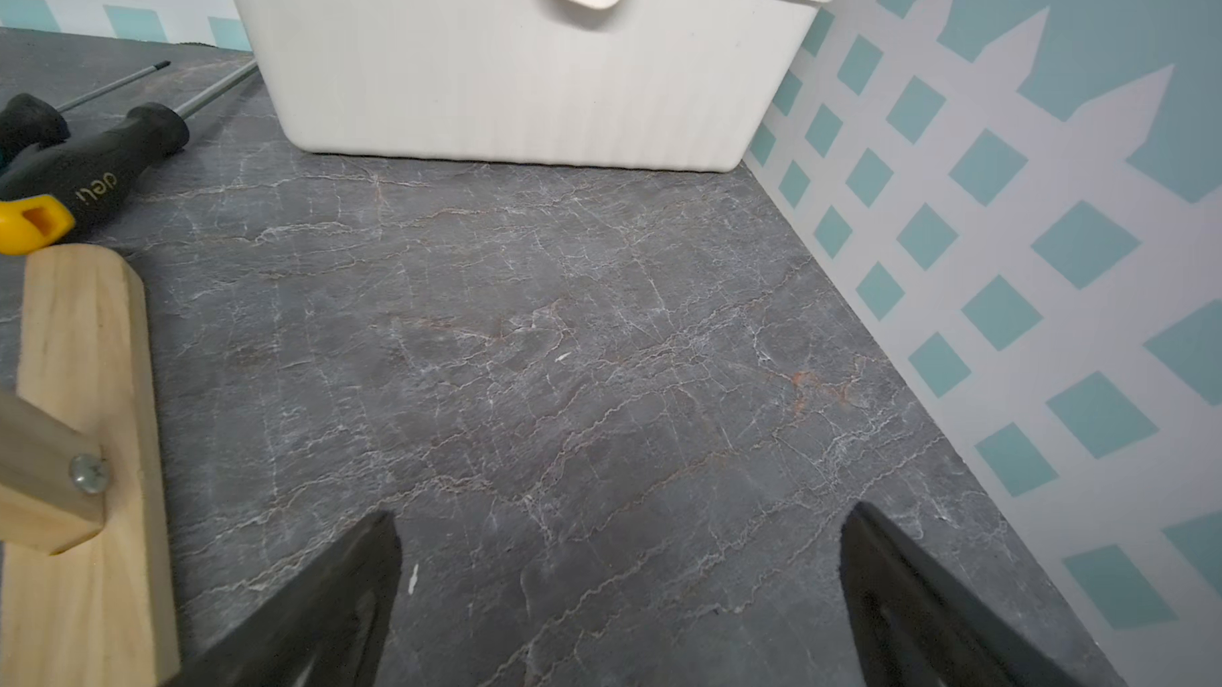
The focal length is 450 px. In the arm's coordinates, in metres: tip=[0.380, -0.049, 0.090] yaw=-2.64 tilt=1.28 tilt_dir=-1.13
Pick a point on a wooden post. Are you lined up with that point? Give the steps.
Wooden post: at (89, 614)
Spot straight below the gripper: (565, 636)
Gap right in the picture ≈ -0.128 m
Gap up in the picture ≈ -0.005 m (as if seen from straight overhead; perspective puts the point's pixel above the landing spot)
Picture right, in the arm's axes = (cos(yaw), sin(yaw)) = (cos(-2.64), sin(-2.64)) = (-0.877, -0.481)
Picture up, in the arm's axes = (-sin(yaw), cos(yaw)) = (0.481, -0.877)
Move = gap right × picture right + gap up × picture up = -0.128 × (-0.877, -0.481) + (-0.005) × (0.481, -0.877) = (0.110, 0.066) m
New position = tip + move = (0.380, -0.049) + (0.110, 0.066) = (0.490, 0.017) m
Distance to move = √(0.110² + 0.066²) = 0.128 m
Lined up (within 0.02 m)? 0.128 ≥ 0.02, so no
